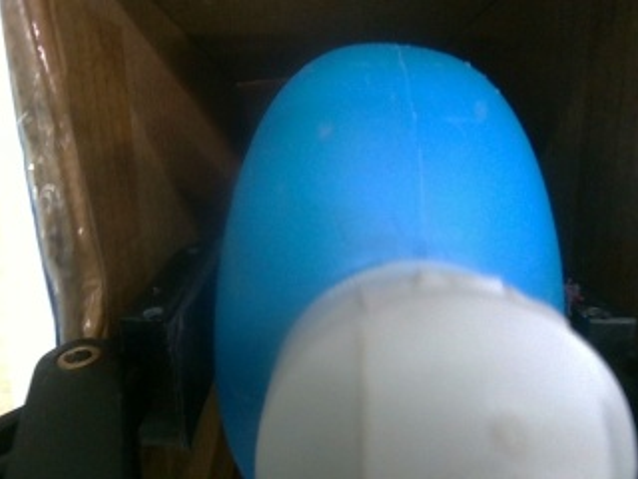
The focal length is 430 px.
Measured point to point, the surface at <30, 260> and the surface at <38, 328> are 40 mm apart.
The surface at <38, 328> appears at a camera distance of 243 mm.
The surface at <18, 306> has a depth from the camera of 242 mm.
distance from the surface at <28, 286> to the surface at <18, 306> is roughly 15 mm
From the viewpoint of this photo, the surface at <30, 260> is 235 mm away.
